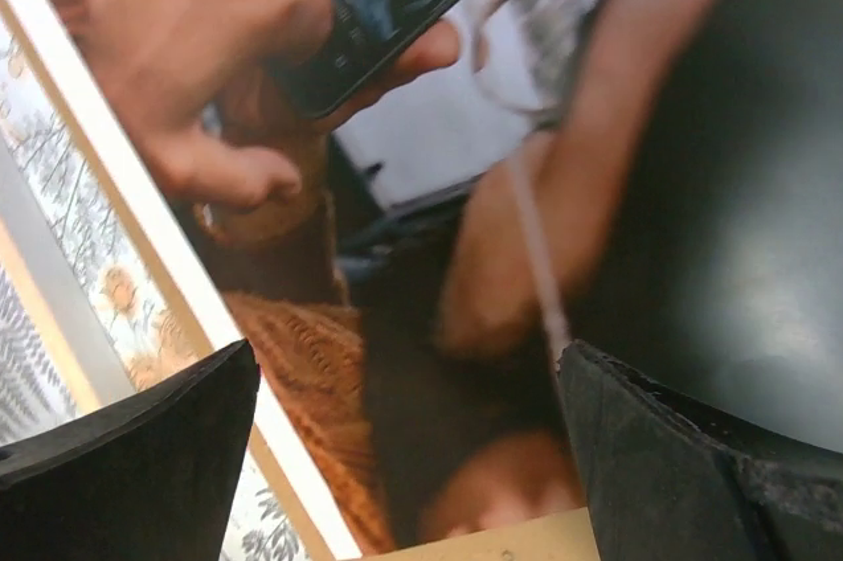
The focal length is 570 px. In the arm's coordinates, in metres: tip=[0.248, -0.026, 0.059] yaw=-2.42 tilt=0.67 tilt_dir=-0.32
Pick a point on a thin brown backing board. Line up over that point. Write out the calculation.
Thin brown backing board: at (539, 552)
Spot straight below the gripper: (467, 293)
Offset right in the picture ≈ 0.030 m
Offset up in the picture ≈ -0.100 m
Picture right, in the arm's axes = (cos(yaw), sin(yaw)) = (cos(-2.42), sin(-2.42)) = (-0.751, -0.661)
Picture up, in the arm's axes = (-sin(yaw), cos(yaw)) = (0.661, -0.751)
Move = offset right × picture right + offset up × picture up = 0.030 × (-0.751, -0.661) + (-0.100) × (0.661, -0.751) = (-0.089, 0.055) m
Target = tip + move = (0.248, -0.026) + (-0.089, 0.055) = (0.159, 0.029) m
Length of the move = √((-0.089)² + 0.055²) = 0.105 m
Already lined up (within 0.02 m)? 0.105 ≥ 0.02, so no
